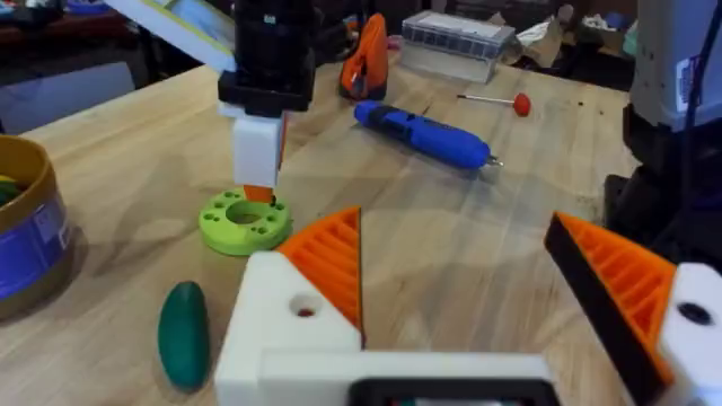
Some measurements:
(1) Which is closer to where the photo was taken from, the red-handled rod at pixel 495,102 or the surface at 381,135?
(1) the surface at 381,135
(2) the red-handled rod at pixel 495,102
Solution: (1)
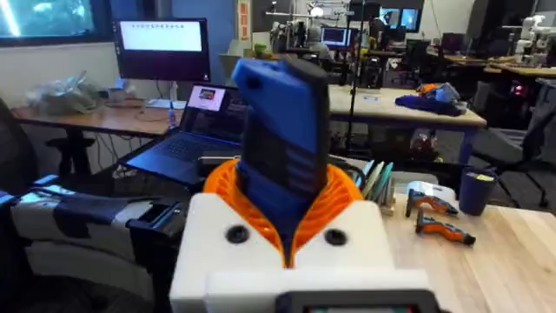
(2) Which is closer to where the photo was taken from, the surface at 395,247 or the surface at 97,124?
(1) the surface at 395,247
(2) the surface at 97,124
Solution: (1)
